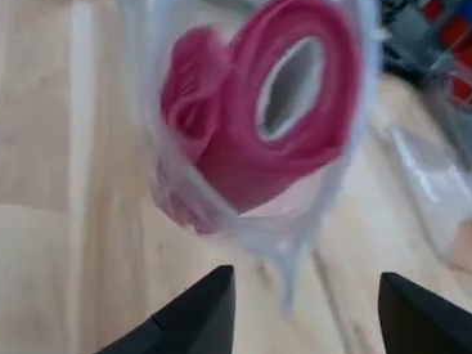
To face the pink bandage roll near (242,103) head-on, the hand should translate 0.017 meters left and 0.046 meters up.
